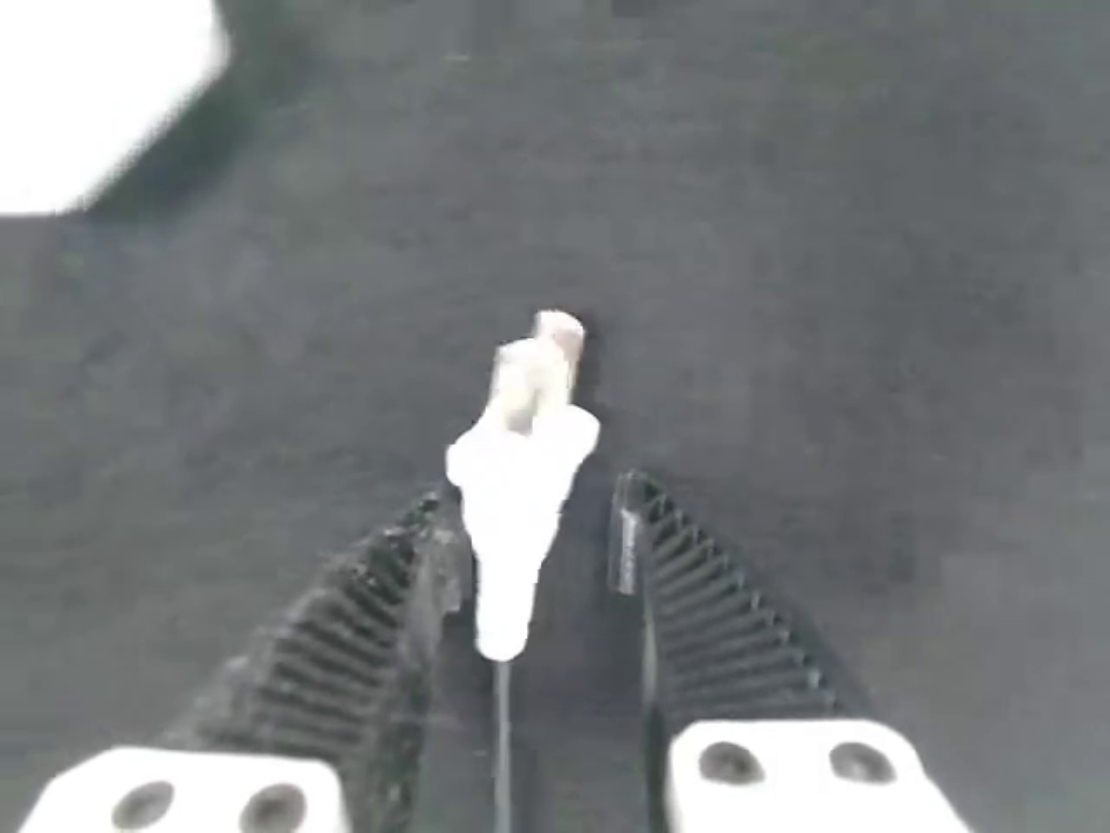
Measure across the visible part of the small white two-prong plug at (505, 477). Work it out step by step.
Physical size ≈ 1.8 cm
Edge pixels: (446, 457), (565, 499)
Apparent size = sqrt((565 - 446)^2 + (499 - 457)^2) = 126 px
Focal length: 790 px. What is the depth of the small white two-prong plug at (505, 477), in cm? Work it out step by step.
Distance from the camera = focal length * physical size / apparent size = 790 * 1.8 / 126 = 11.3 cm
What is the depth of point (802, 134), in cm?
11.3
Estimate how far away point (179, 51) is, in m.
0.092
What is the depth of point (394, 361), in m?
0.110
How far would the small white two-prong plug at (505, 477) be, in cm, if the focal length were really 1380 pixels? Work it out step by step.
Distance from the camera = focal length * physical size / apparent size = 1380 * 1.8 / 126 = 19.7 cm
